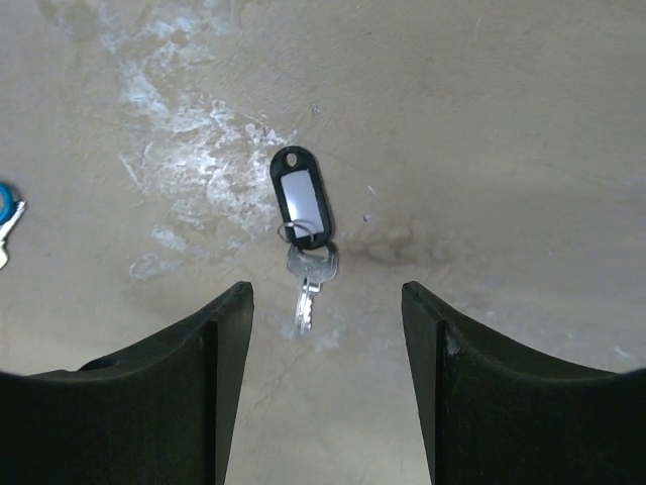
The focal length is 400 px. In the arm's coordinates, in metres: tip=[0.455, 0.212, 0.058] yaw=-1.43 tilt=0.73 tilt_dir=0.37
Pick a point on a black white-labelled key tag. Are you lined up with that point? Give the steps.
Black white-labelled key tag: pixel (297, 181)
Going straight down, the gripper lands at: (345, 264)
Offset right in the image ≈ -0.022 m
Offset up in the image ≈ 0.039 m
Image right, in the arm's axes = (cos(yaw), sin(yaw)) = (cos(-1.43), sin(-1.43)) = (0.140, -0.990)
Image up, in the arm's axes = (-sin(yaw), cos(yaw)) = (0.990, 0.140)
Move = offset right * image right + offset up * image up = -0.022 * (0.140, -0.990) + 0.039 * (0.990, 0.140) = (0.036, 0.027) m
Goal = tip + move = (0.455, 0.212) + (0.036, 0.027) = (0.491, 0.239) m
Length of the move = sqrt(0.036^2 + 0.027^2) = 0.045 m
Lined up (within 0.02 m)? 0.045 >= 0.02, so no
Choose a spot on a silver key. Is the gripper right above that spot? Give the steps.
Silver key: pixel (313, 270)
Going straight down, the gripper lands at: (345, 264)
Offset right in the image ≈ -0.016 m
Offset up in the image ≈ -0.004 m
Image right, in the arm's axes = (cos(yaw), sin(yaw)) = (cos(-1.43), sin(-1.43)) = (0.140, -0.990)
Image up, in the arm's axes = (-sin(yaw), cos(yaw)) = (0.990, 0.140)
Move = offset right * image right + offset up * image up = -0.016 * (0.140, -0.990) + (-0.004) * (0.990, 0.140) = (-0.006, 0.015) m
Goal = tip + move = (0.455, 0.212) + (-0.006, 0.015) = (0.449, 0.227) m
Length of the move = sqrt((-0.006)^2 + 0.015^2) = 0.016 m
Lined up (within 0.02 m)? 0.016 < 0.02, so yes
